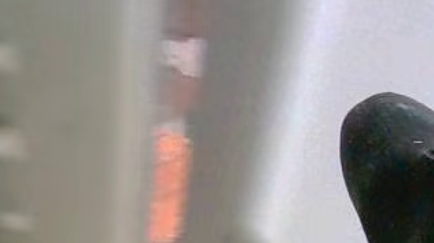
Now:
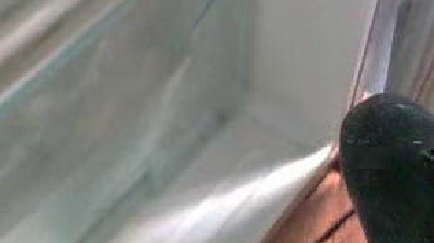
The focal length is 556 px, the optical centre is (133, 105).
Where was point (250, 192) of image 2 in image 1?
out of view
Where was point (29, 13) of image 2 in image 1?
out of view
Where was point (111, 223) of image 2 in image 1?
out of view
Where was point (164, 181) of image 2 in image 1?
out of view
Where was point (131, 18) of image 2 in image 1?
out of view
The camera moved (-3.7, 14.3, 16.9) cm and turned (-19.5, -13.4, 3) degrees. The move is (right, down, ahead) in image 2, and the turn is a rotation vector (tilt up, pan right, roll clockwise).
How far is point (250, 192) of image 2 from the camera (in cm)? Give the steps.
Same point in image 1: out of view, so can't triangulate
Depth by eye ≈ 43.4 cm
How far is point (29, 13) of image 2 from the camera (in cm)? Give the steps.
Same point in image 1: out of view, so can't triangulate
Depth by eye ≈ 23.6 cm
